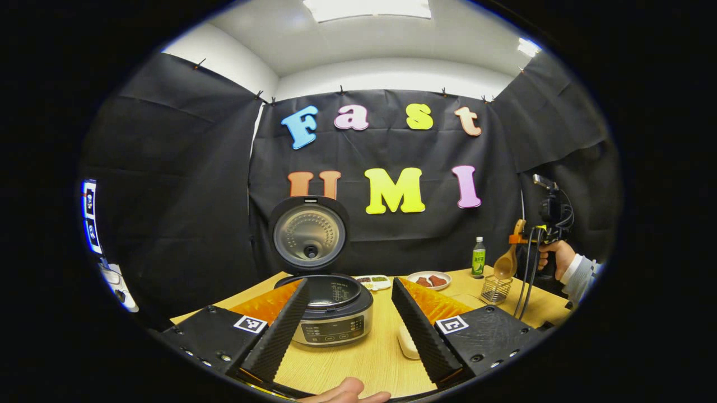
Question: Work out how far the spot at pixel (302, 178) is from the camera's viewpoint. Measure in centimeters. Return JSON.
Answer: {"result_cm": 105.6}

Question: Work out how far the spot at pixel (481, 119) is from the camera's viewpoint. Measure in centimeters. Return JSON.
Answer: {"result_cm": 98.1}

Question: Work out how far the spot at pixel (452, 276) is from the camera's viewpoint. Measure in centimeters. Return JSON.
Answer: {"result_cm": 71.7}

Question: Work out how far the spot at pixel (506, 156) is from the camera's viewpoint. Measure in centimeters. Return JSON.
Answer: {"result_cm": 90.8}

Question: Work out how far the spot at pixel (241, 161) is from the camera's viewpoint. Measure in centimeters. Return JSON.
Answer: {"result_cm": 92.8}

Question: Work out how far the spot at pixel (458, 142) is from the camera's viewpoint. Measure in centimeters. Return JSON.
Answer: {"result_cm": 101.0}

